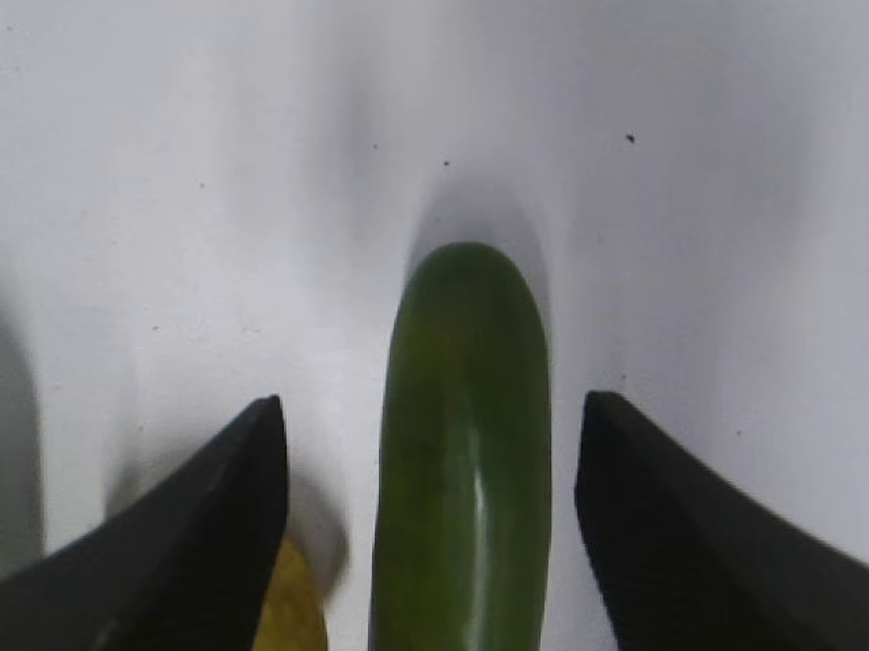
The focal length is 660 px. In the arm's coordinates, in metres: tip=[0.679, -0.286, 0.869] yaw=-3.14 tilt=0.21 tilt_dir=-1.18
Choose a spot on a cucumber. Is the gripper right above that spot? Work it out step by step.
Cucumber: at (462, 463)
Where the gripper would land: (439, 381)
Offset right in the image ≈ 0.005 m
Offset up in the image ≈ -0.018 m
Image right, in the arm's axes = (cos(yaw), sin(yaw)) = (cos(-3.14), sin(-3.14)) = (-1.000, -0.002)
Image up, in the arm's axes = (-sin(yaw), cos(yaw)) = (0.002, -1.000)
Move = offset right × image right + offset up × image up = 0.005 × (-1.000, -0.002) + (-0.018) × (0.002, -1.000) = (-0.005, 0.018) m
Target = tip + move = (0.679, -0.286) + (-0.005, 0.018) = (0.674, -0.268) m
Distance to move = √((-0.005)² + 0.018²) = 0.019 m
Lined up (within 0.02 m)? 0.019 < 0.02, so yes
